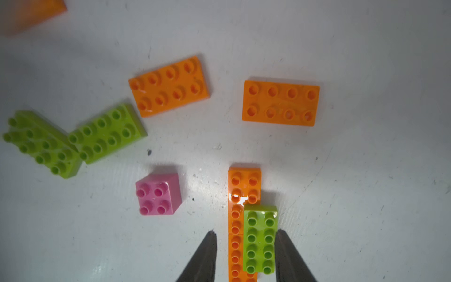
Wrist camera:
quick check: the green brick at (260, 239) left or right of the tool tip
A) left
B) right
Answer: B
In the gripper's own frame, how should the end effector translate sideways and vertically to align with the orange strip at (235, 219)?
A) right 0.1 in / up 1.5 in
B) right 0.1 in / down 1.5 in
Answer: B
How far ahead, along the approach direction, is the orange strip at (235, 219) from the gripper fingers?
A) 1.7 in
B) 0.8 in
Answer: A
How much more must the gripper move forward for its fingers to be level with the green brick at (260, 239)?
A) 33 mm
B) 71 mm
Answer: A
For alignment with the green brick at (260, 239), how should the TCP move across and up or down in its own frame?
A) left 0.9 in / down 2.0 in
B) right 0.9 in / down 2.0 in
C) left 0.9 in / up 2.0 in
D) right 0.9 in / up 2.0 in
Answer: B
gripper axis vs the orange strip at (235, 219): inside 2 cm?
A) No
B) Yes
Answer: A
